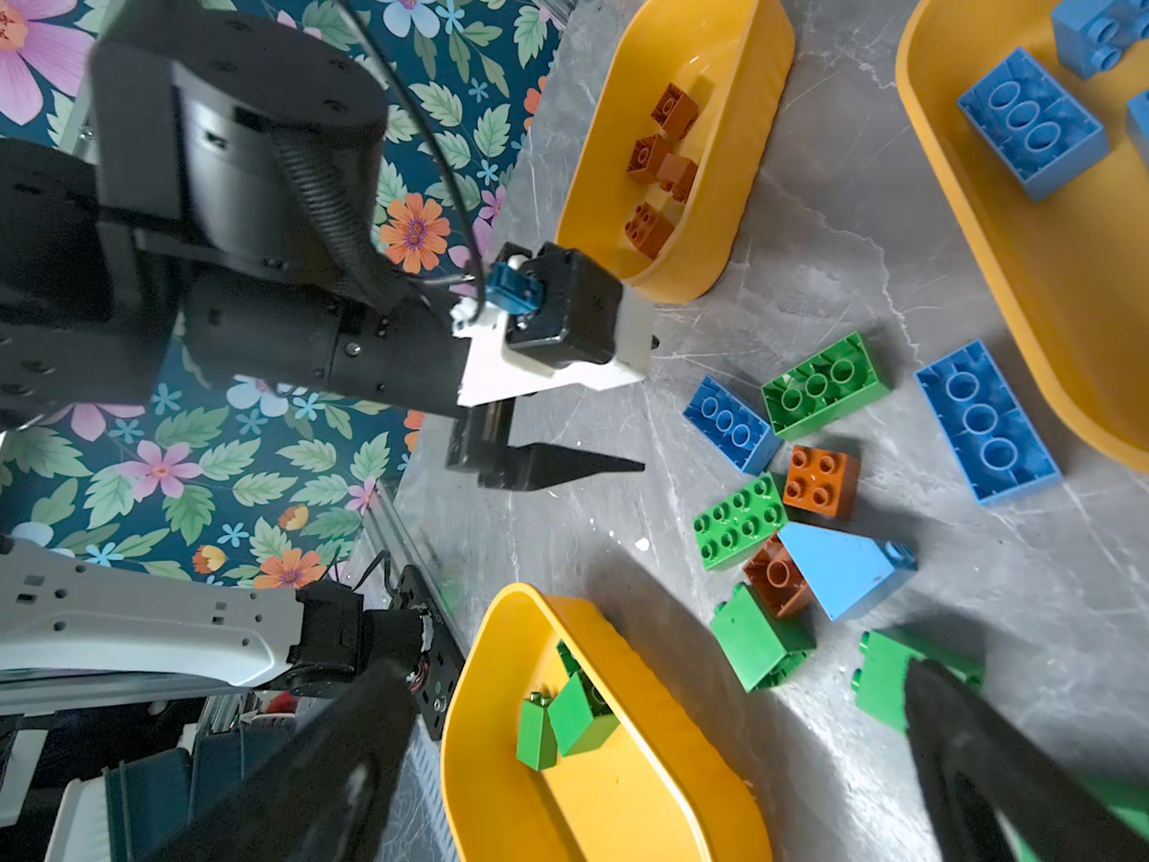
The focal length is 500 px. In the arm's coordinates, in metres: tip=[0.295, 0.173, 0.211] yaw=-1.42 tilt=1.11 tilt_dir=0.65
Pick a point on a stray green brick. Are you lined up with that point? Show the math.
Stray green brick: at (835, 382)
Spot straight below the gripper: (948, 661)
Error right in the picture ≈ -0.020 m
Error up in the picture ≈ 0.129 m
Picture right, in the arm's axes = (cos(yaw), sin(yaw)) = (cos(-1.42), sin(-1.42)) = (0.150, -0.989)
Picture up, in the arm's axes = (-sin(yaw), cos(yaw)) = (0.989, 0.150)
Move = error right · picture right + error up · picture up = -0.020 · (0.150, -0.989) + 0.129 · (0.989, 0.150) = (0.125, 0.039) m
New position = tip + move = (0.295, 0.173) + (0.125, 0.039) = (0.420, 0.212) m
Length of the move = √(0.125² + 0.039²) = 0.131 m
Lined up (within 0.02 m)? 0.131 ≥ 0.02, so no
